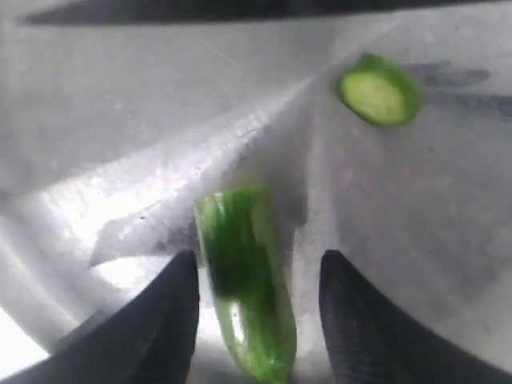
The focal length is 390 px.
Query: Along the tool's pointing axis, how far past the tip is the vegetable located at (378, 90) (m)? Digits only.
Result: 0.025
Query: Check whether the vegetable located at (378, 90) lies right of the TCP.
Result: Yep
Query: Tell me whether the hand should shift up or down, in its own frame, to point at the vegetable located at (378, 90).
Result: up
